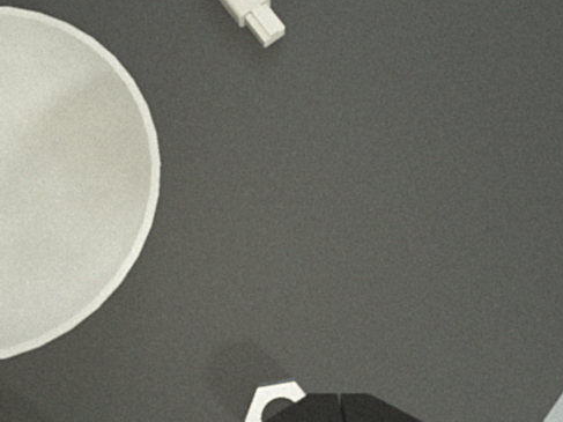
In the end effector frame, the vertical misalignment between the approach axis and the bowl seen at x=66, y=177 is 3 cm up.
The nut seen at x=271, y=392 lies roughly 11 cm from the fingertips.
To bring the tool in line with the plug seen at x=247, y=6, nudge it left.
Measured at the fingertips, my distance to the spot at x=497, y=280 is 15 cm.
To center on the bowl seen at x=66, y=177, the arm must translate left.
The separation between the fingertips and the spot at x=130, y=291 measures 14 cm.
